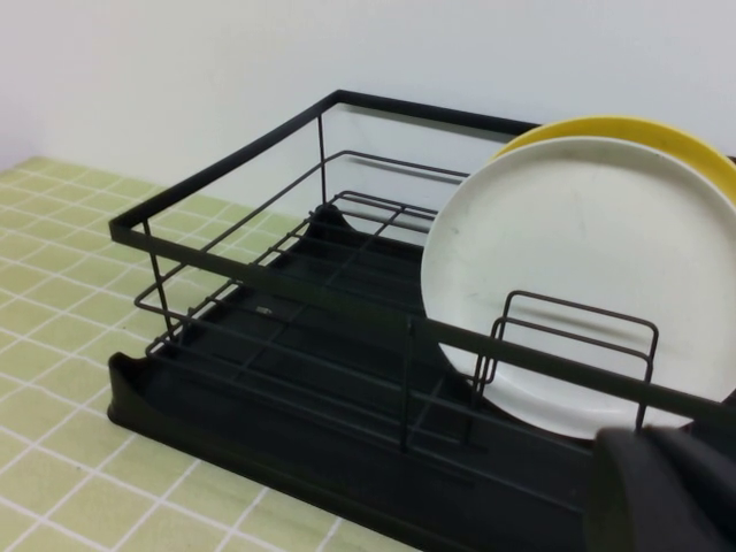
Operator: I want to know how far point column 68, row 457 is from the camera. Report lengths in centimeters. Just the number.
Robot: 40.6
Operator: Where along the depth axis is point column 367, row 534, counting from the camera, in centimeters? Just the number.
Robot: 35.8
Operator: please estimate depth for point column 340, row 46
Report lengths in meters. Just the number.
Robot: 0.555
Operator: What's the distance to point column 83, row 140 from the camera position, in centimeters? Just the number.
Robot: 71.7
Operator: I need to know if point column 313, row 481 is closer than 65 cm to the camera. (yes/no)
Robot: yes
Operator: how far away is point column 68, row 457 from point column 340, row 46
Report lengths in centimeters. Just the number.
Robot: 35.9
